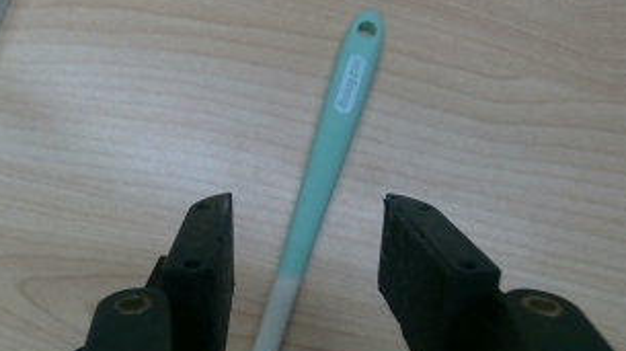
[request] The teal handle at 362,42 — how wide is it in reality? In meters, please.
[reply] Something like 0.013 meters.
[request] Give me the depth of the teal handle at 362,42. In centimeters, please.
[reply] The depth is 17.6 centimeters.
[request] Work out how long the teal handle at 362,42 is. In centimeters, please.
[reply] 10.9 centimeters.
